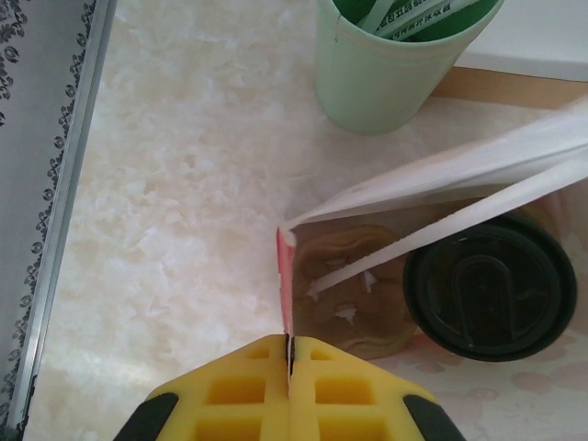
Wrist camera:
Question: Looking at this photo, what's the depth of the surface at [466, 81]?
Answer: 297 mm

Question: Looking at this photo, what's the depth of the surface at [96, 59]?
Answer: 369 mm

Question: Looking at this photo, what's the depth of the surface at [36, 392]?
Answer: 347 mm

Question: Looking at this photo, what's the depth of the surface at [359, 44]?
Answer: 195 mm

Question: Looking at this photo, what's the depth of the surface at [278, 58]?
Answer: 347 mm

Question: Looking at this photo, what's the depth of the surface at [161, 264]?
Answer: 345 mm

